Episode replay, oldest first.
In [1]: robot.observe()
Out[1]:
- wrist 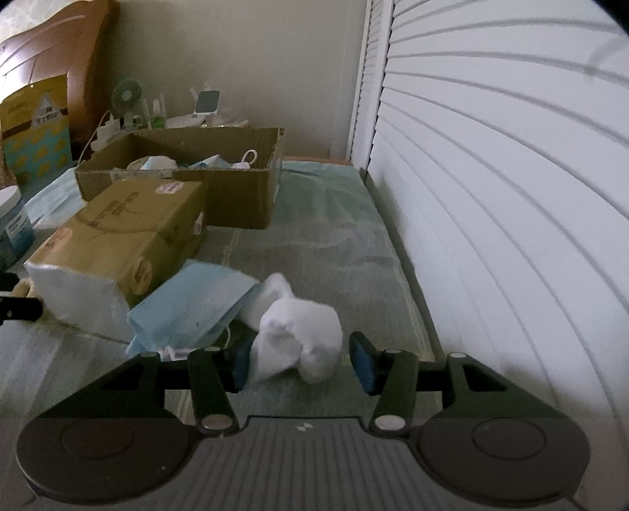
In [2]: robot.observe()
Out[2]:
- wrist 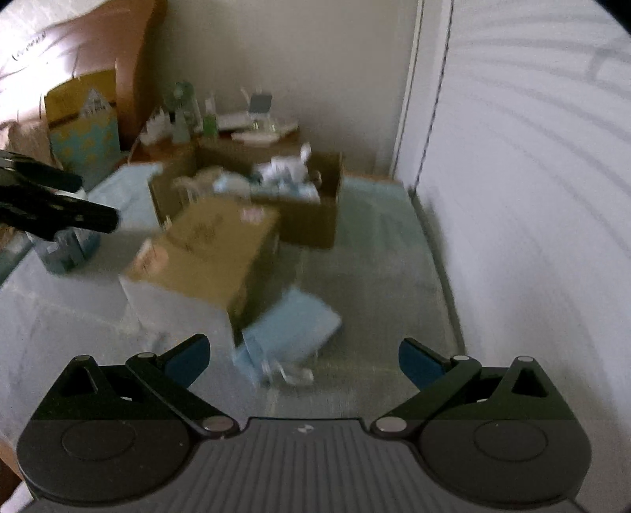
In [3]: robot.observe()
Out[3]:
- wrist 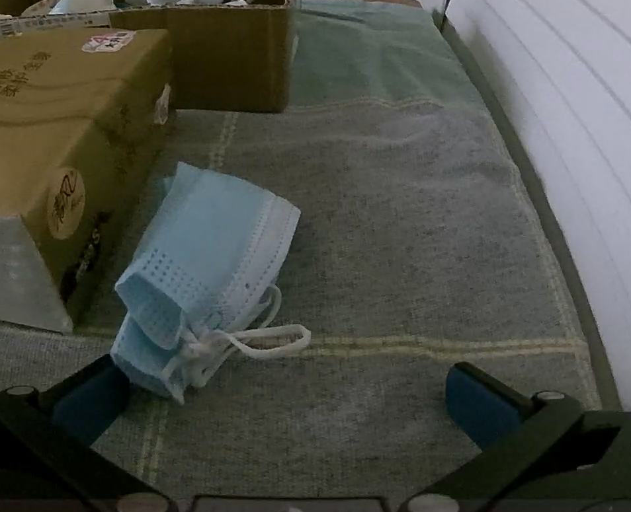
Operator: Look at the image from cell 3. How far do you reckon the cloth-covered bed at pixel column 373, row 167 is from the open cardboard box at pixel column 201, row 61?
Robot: Roughly 10.2 centimetres in a straight line.
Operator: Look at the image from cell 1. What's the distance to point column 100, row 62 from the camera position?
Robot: Maybe 60.3 centimetres.
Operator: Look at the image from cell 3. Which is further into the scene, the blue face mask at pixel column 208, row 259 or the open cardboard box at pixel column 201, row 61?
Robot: The open cardboard box is the more distant one.
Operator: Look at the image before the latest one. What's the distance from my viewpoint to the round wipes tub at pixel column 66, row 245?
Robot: Around 26.2 centimetres.
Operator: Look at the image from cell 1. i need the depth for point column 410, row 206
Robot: It's 28.2 centimetres away.
